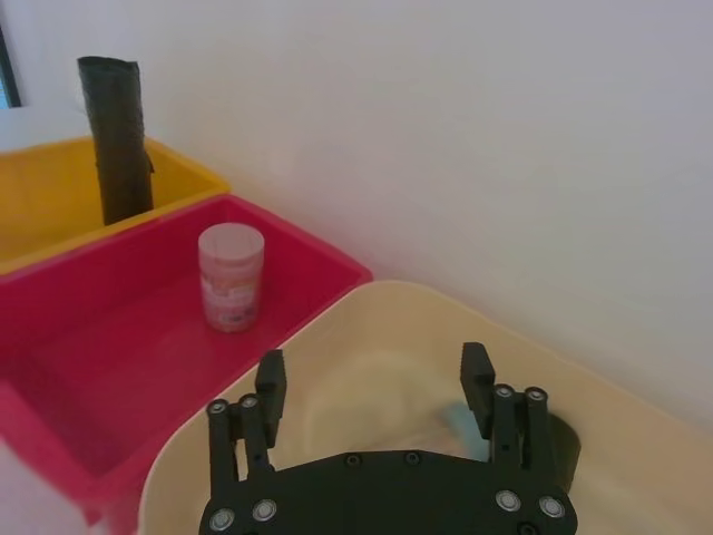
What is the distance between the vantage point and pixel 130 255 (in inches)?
13.68

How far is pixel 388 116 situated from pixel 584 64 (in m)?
0.148

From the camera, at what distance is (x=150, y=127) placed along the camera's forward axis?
0.569 metres

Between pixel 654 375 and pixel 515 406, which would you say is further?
pixel 654 375

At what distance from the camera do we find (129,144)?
14.84 inches

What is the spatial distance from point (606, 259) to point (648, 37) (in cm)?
13.6

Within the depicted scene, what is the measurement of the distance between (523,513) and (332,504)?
0.142ft

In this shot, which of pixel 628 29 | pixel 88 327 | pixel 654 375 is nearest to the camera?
pixel 628 29

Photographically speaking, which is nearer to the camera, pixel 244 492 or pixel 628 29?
pixel 244 492

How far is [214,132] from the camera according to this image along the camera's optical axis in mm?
496

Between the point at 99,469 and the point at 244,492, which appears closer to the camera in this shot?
the point at 244,492

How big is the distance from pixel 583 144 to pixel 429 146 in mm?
112

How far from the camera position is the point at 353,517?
97mm

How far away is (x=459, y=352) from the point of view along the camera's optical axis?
0.338 meters

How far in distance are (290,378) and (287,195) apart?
0.767 ft

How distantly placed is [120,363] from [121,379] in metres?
0.014

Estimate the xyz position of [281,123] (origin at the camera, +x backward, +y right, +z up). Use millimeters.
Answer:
(-430, -76, 142)

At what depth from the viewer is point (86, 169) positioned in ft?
1.503

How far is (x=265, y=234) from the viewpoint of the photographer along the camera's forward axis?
39.2cm

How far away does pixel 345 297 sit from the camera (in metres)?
0.311

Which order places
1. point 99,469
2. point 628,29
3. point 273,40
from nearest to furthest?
point 628,29
point 99,469
point 273,40

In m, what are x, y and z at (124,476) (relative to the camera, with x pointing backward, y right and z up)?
(-0.200, -0.108, -0.096)

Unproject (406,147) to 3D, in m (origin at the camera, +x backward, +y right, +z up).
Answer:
(-0.360, 0.039, 0.099)
